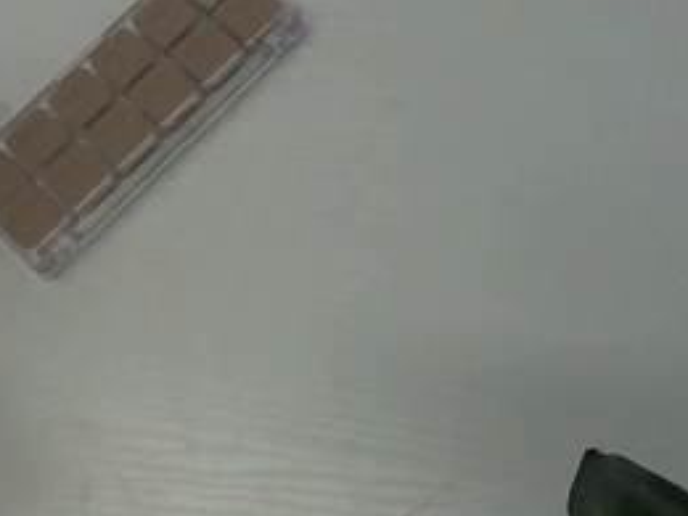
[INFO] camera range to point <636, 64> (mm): 358
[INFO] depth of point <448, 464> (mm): 316
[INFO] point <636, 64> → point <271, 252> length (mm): 136
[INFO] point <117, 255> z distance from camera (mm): 352
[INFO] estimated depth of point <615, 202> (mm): 341
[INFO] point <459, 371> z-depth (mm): 326
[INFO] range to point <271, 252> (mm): 347
